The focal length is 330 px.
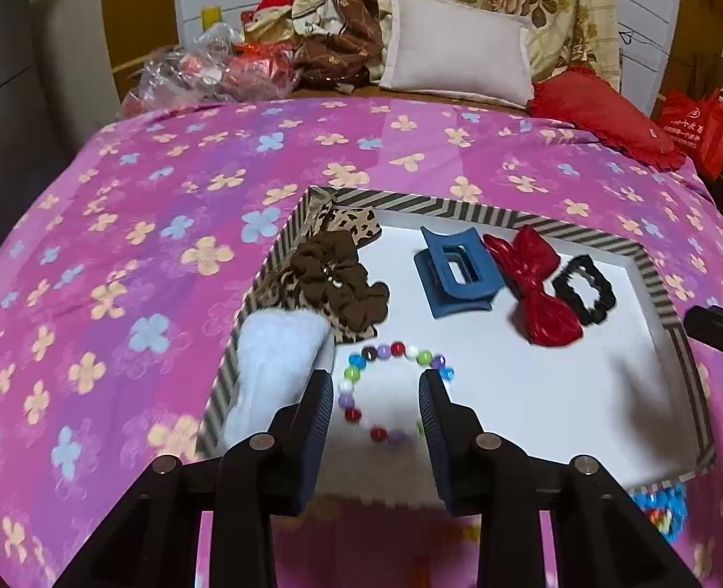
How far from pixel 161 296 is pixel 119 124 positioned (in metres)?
0.574

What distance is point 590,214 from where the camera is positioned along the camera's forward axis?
325 mm

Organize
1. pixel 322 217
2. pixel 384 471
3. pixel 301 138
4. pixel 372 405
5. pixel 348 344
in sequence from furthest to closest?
pixel 301 138 → pixel 322 217 → pixel 348 344 → pixel 372 405 → pixel 384 471

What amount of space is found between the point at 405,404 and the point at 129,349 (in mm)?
210

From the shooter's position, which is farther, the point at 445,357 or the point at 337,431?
the point at 445,357

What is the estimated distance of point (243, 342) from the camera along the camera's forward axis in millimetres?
174

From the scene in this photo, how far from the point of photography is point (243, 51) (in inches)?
25.25

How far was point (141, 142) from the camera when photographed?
45.2 centimetres

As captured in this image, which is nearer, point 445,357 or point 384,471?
point 384,471

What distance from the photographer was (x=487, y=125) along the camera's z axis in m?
0.456

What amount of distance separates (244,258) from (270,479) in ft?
0.745

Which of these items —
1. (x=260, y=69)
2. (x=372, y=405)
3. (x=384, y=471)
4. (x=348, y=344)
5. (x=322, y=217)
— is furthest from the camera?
(x=260, y=69)

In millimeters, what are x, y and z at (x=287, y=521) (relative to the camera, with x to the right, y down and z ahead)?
(-41, 122, 145)

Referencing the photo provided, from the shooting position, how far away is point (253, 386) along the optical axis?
0.156 metres

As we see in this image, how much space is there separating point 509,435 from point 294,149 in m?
0.399

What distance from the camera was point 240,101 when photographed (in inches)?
25.00

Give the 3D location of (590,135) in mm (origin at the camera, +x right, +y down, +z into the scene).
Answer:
(454, -320, 490)

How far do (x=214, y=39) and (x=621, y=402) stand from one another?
3.439ft

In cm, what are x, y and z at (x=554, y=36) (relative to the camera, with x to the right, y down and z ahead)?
(55.0, -75.4, 62.1)

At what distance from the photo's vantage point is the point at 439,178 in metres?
0.339

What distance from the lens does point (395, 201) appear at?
0.885 feet

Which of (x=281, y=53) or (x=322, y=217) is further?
(x=281, y=53)

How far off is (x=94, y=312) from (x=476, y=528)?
34.0 cm
